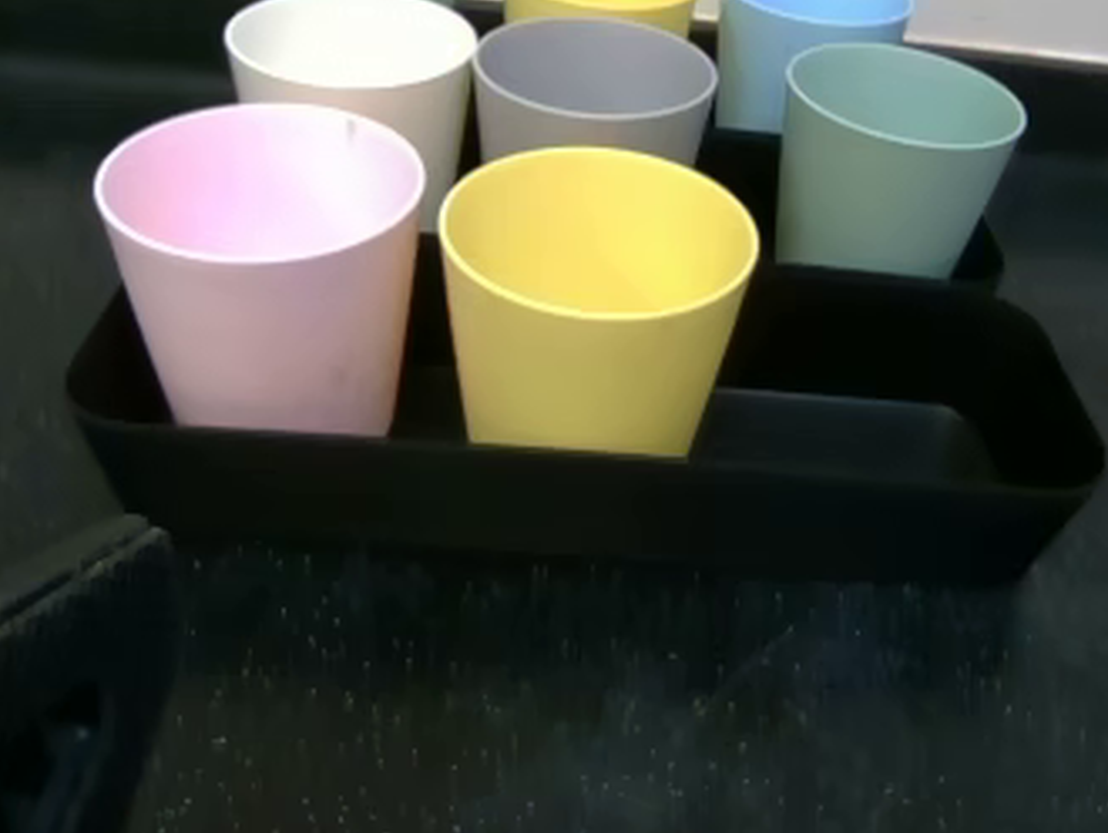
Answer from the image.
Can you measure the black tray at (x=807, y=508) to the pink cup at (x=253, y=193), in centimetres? approx. 16.2 centimetres
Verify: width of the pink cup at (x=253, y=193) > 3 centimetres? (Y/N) Y
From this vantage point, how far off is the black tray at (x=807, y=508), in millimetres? approx. 261 millimetres
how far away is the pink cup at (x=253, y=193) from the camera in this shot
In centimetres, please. approx. 28.3 centimetres
